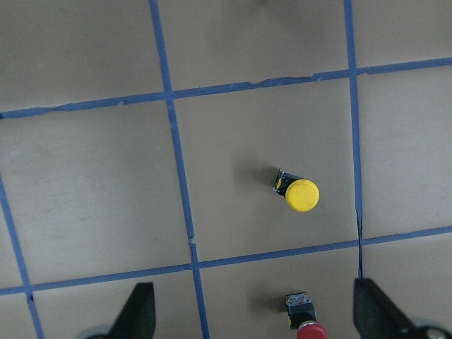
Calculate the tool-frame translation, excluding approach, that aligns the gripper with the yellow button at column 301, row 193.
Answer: Translate 7.0 cm right and 1.0 cm up.
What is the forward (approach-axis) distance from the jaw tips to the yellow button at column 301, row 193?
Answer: 21.0 cm more.
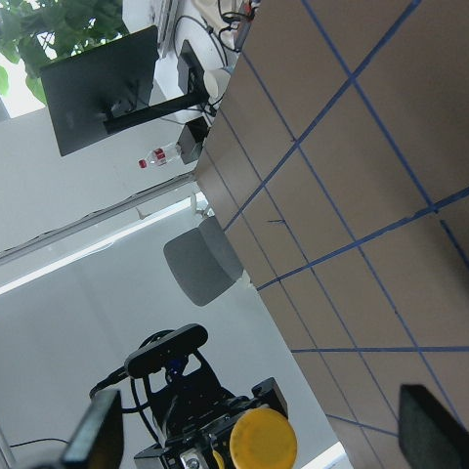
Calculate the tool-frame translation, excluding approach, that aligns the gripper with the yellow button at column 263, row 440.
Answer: Translate 1.5 cm right and 10.9 cm down.
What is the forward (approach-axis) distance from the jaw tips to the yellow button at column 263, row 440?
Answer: 16.2 cm more.
